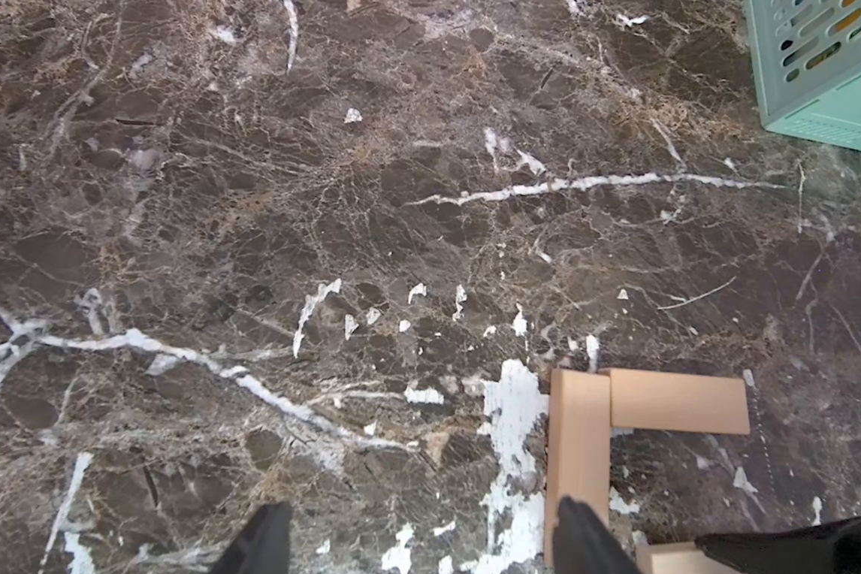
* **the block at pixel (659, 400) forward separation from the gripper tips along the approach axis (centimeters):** 14.7
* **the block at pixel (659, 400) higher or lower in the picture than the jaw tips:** higher
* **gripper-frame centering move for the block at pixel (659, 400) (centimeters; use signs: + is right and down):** 12.8, 10.7
